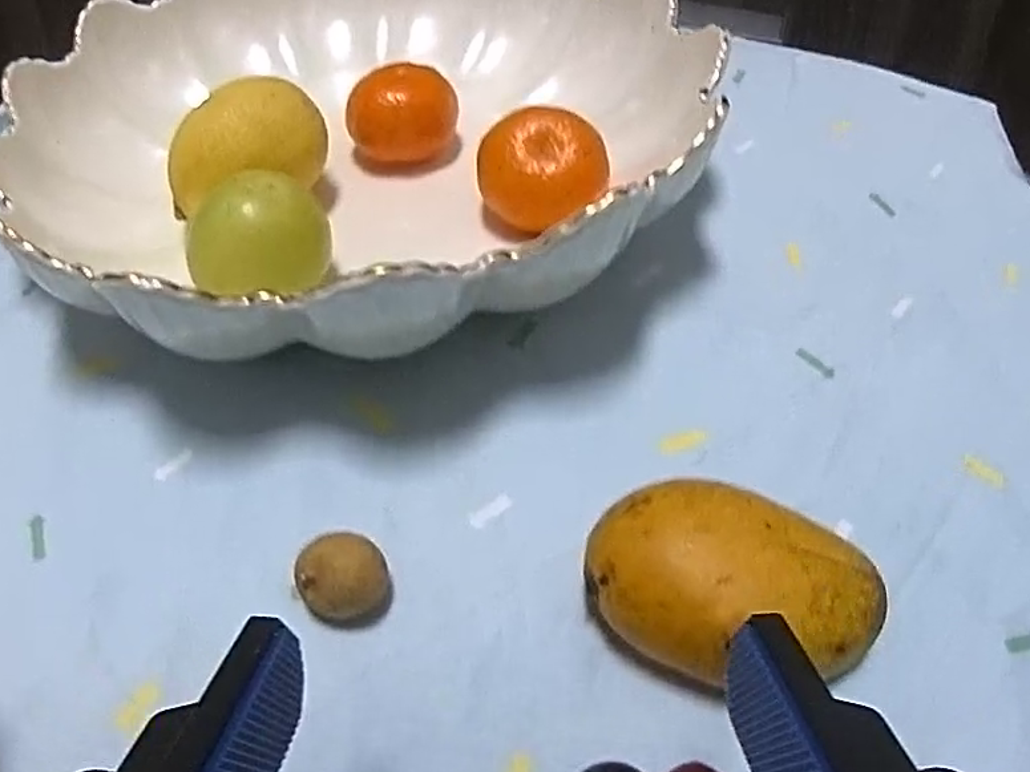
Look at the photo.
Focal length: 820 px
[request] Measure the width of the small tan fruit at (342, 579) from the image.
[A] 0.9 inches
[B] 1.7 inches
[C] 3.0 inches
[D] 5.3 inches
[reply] [A] 0.9 inches
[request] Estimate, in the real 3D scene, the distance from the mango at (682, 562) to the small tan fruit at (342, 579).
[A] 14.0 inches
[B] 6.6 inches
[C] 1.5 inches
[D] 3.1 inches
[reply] [D] 3.1 inches
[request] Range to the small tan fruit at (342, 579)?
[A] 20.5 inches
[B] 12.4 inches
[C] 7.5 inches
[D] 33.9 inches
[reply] [C] 7.5 inches
